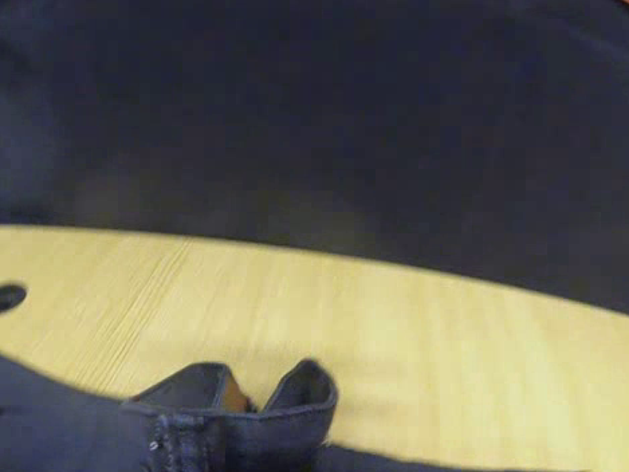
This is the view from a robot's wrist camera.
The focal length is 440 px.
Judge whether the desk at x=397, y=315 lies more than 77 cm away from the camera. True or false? false
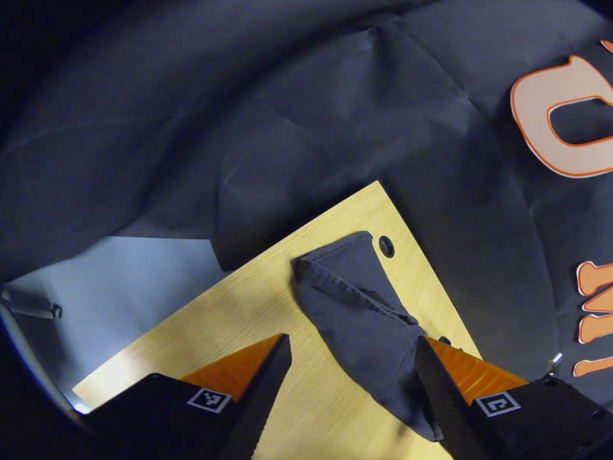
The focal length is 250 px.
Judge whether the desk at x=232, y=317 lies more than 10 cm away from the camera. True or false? true
